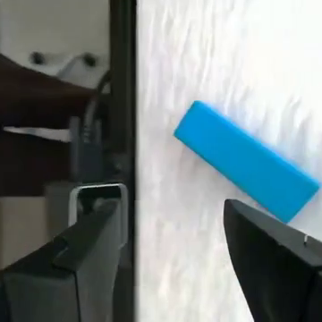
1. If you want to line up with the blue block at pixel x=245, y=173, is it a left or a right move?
right
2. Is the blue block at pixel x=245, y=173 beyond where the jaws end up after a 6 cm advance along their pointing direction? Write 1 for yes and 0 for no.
0
